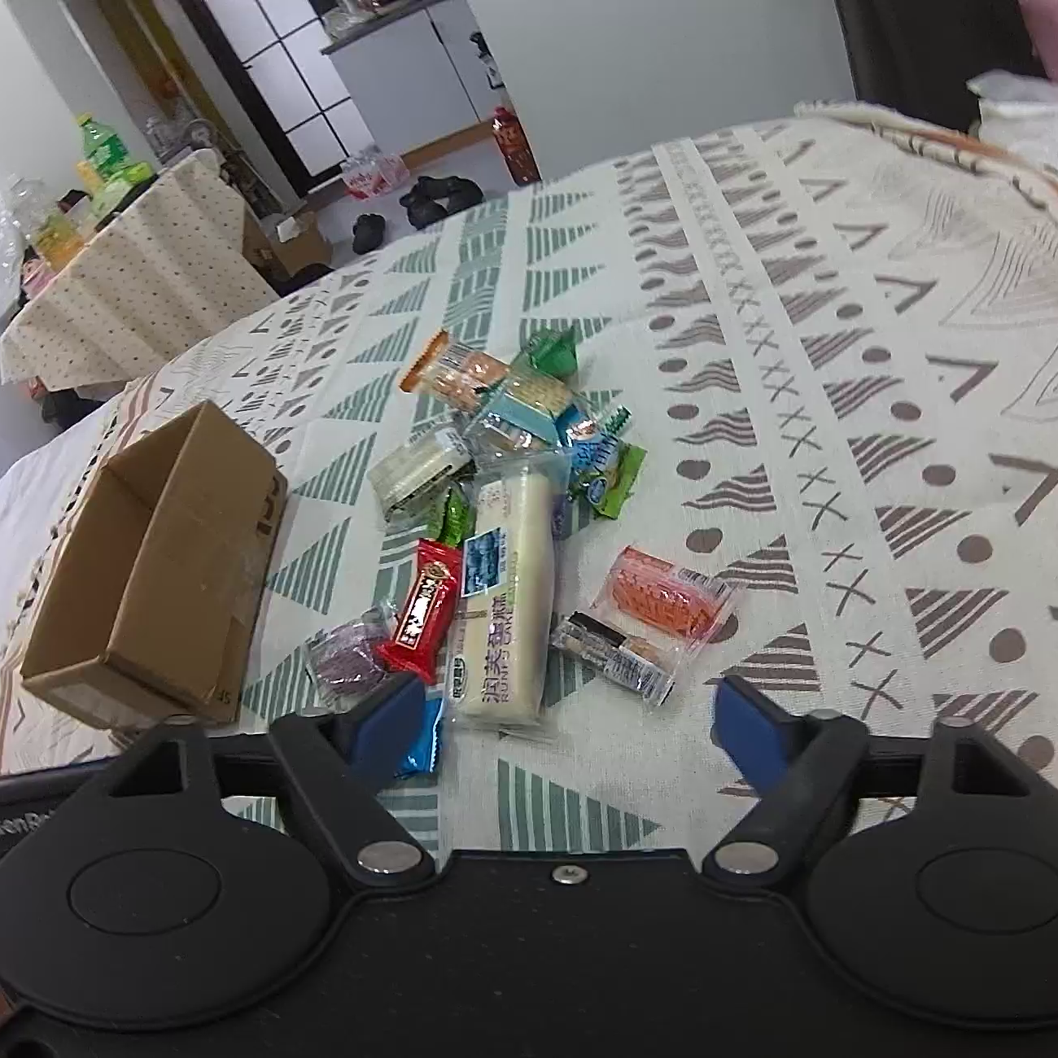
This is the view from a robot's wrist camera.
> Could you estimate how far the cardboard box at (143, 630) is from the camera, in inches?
10.0 in
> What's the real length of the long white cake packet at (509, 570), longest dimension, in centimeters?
12.2 cm
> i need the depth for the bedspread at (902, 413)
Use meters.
0.272 m
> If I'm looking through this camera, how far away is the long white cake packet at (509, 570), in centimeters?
25.6 cm
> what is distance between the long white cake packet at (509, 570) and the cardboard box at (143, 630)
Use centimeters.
19.8 cm
